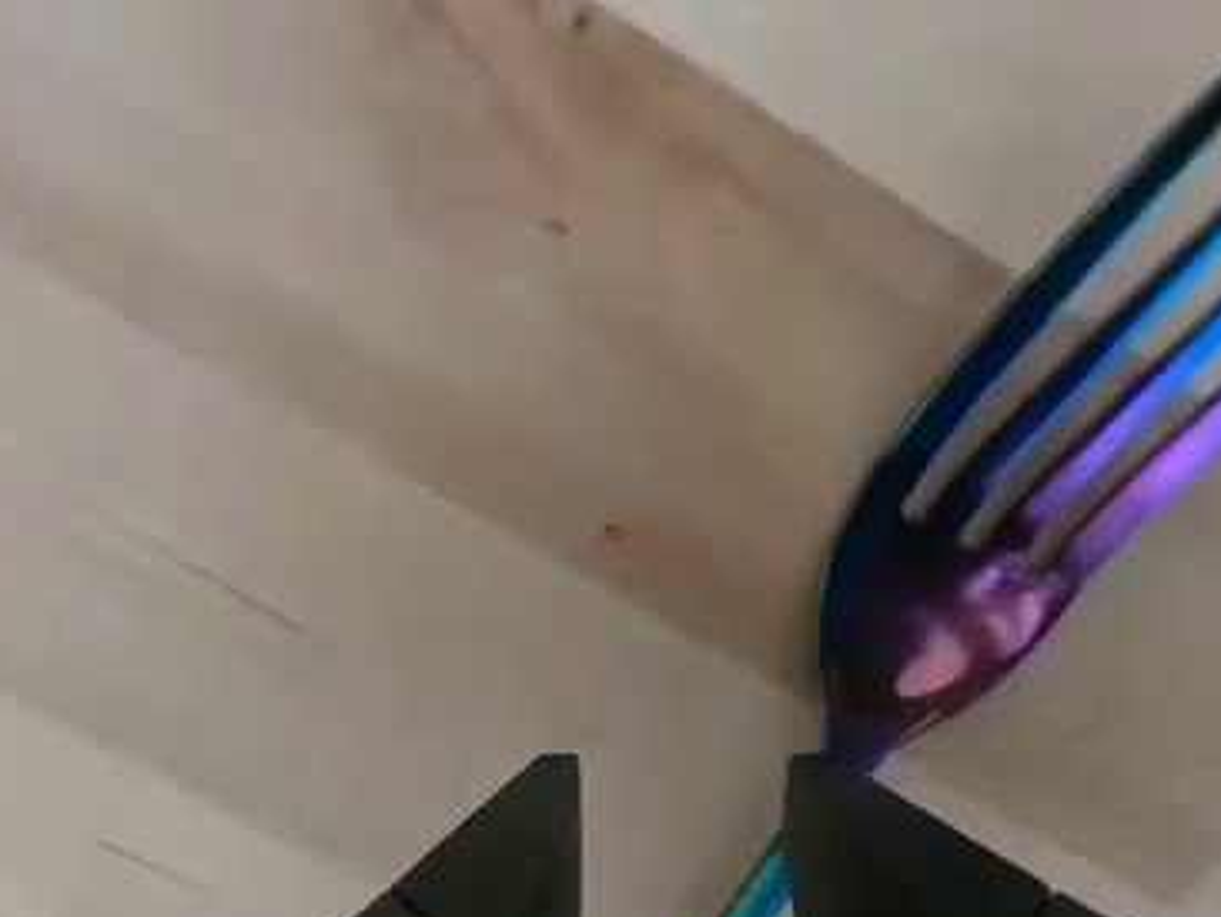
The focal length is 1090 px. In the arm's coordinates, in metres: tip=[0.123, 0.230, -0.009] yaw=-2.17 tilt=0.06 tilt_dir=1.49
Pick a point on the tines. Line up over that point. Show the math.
Tines: at (1195, 266)
Spot straight below the gripper: (700, 747)
Error right in the picture ~ 0.042 m
Error up in the picture ~ 0.050 m
Picture right, in the arm's axes = (cos(yaw), sin(yaw)) = (cos(-2.17), sin(-2.17)) = (-0.564, -0.826)
Picture up, in the arm's axes = (-sin(yaw), cos(yaw)) = (0.826, -0.564)
Move = error right * picture right + error up * picture up = 0.042 * (-0.564, -0.826) + 0.050 * (0.826, -0.564) = (0.018, -0.063) m
Goal = tip + move = (0.123, 0.230) + (0.018, -0.063) = (0.141, 0.167) m
Length of the move = sqrt(0.018**2 + (-0.063)**2) = 0.066 m
Lined up before moving (within 0.02 m)? 0.066 >= 0.02, so no
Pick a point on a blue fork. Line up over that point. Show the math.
Blue fork: at (1008, 503)
Spot straight below the gripper: (700, 747)
Error right in the picture ~ 0.028 m
Error up in the picture ~ 0.028 m
Picture right, in the arm's axes = (cos(yaw), sin(yaw)) = (cos(-2.17), sin(-2.17)) = (-0.564, -0.826)
Picture up, in the arm's axes = (-sin(yaw), cos(yaw)) = (0.826, -0.564)
Move = error right * picture right + error up * picture up = 0.028 * (-0.564, -0.826) + 0.028 * (0.826, -0.564) = (0.007, -0.039) m
Goal = tip + move = (0.123, 0.230) + (0.007, -0.039) = (0.130, 0.191) m
Length of the move = sqrt(0.007**2 + (-0.039)**2) = 0.040 m
Lined up before moving (within 0.02 m)? 0.040 >= 0.02, so no
